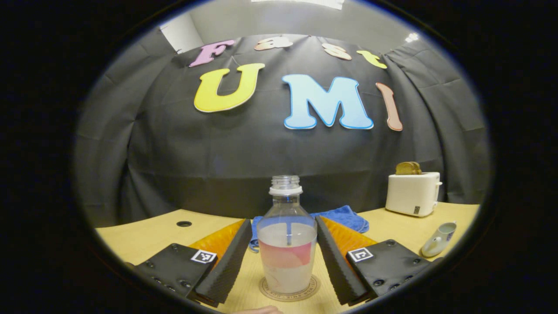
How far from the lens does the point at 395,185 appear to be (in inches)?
16.03

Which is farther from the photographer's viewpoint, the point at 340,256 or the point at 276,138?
the point at 276,138

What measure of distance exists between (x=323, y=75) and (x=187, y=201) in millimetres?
935

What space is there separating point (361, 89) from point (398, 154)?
418 mm

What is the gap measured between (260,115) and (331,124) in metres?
0.279

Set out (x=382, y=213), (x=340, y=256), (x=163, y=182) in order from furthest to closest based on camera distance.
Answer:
(x=163, y=182) > (x=382, y=213) > (x=340, y=256)

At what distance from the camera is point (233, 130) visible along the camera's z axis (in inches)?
20.06

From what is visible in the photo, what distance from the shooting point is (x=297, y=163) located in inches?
19.45

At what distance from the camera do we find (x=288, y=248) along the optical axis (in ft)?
0.302

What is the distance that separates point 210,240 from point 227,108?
1.835 feet

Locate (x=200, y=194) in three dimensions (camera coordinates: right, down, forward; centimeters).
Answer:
(-33.3, 16.8, 50.5)

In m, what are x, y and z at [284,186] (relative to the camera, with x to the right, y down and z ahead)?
(0.005, 0.027, 0.124)

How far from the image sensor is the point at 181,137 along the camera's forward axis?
50.6cm

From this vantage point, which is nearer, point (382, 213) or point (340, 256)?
point (340, 256)

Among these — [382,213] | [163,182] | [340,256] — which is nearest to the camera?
[340,256]

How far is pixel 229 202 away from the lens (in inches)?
19.79

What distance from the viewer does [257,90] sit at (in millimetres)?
527

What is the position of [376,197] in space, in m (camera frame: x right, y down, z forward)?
(0.432, 0.193, 0.485)

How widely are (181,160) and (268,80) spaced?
55.9cm

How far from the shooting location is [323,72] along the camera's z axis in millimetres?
543

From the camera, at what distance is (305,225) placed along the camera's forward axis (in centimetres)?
10.6

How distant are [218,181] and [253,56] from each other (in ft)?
2.470
